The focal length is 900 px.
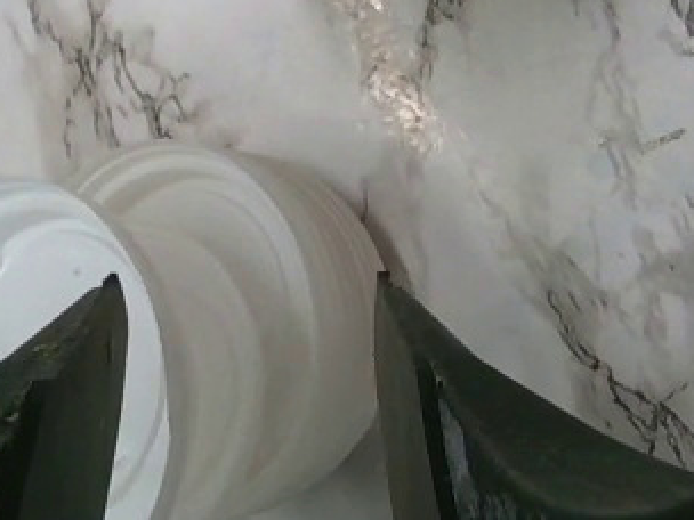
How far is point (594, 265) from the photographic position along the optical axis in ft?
0.709

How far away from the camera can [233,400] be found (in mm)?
182

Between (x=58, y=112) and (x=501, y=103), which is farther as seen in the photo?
(x=58, y=112)

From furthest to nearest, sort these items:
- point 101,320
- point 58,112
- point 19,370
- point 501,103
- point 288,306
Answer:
point 58,112 > point 501,103 > point 288,306 > point 101,320 > point 19,370

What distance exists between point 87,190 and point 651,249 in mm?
132

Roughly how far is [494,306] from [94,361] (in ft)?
0.421

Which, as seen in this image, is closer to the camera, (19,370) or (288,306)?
(19,370)

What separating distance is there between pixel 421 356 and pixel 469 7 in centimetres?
13.3

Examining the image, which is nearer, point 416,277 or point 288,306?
point 288,306

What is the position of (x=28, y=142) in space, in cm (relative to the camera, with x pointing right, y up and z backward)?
(-10.5, 3.8, -28.6)

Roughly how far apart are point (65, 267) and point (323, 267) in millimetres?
56

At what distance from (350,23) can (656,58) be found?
7.6cm

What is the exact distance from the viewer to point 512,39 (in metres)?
0.215

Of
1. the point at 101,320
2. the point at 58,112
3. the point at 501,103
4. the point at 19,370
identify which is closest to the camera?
the point at 19,370

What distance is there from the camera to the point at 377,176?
0.236 meters

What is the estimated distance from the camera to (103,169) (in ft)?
0.698

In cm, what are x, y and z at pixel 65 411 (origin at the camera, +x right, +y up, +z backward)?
(-3.3, -1.8, -10.6)

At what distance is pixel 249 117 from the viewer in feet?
0.816

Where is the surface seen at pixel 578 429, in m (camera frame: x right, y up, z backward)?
(0.022, -0.016, -0.089)

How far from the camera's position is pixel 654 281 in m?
0.211

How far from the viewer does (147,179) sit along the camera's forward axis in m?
0.208

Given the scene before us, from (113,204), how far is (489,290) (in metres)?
0.095

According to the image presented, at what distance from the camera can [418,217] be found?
0.233 m
